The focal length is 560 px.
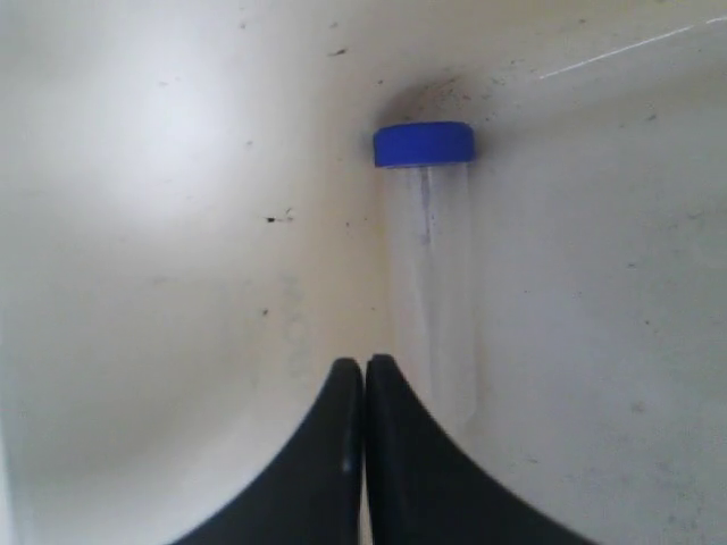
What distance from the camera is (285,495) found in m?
0.069

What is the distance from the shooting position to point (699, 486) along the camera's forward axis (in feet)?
0.515

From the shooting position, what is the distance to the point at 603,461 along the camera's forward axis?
0.174 meters

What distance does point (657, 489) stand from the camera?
6.47 inches

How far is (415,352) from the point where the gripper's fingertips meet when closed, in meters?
0.092

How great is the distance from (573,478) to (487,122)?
0.387ft

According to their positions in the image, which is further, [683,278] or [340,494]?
[683,278]

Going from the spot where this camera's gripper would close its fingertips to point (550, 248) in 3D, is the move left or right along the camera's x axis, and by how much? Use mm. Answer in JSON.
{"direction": "right", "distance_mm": 60}

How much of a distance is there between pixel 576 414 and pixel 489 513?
0.126 m

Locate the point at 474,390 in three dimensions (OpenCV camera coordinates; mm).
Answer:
(40, 50, 200)

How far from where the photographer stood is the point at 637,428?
16.6 centimetres

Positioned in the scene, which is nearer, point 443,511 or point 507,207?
point 443,511

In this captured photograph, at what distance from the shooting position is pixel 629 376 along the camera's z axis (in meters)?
0.166

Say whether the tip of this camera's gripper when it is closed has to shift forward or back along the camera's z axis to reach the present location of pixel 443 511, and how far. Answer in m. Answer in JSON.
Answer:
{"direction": "back", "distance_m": 0.054}

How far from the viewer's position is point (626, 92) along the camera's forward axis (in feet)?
0.525

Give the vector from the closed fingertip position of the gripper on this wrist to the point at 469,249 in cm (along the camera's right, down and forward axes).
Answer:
(3.8, -3.2, 7.4)

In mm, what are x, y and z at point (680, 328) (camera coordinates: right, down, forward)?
(88, 22, 157)

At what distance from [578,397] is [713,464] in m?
0.038

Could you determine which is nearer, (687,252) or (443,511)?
(443,511)

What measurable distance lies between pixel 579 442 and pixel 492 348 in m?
0.039

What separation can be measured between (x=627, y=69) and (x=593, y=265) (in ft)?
0.186

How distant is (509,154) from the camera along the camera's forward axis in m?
0.182

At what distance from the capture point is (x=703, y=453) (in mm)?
156

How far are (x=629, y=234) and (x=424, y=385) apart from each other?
0.091m

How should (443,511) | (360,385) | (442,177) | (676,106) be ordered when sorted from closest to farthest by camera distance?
(443,511) < (360,385) < (676,106) < (442,177)

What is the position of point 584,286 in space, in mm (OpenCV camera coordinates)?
(68, 11, 173)

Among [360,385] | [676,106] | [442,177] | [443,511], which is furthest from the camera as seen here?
[442,177]
